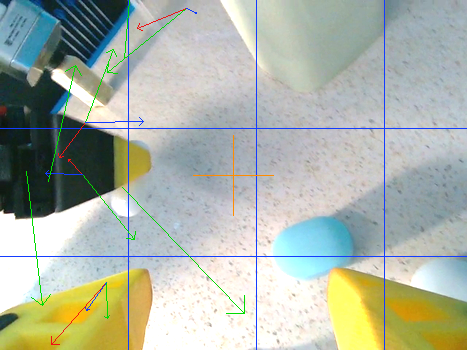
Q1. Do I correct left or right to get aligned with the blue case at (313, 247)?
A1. right

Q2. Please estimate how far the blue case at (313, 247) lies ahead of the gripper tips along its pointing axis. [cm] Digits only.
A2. 9.4

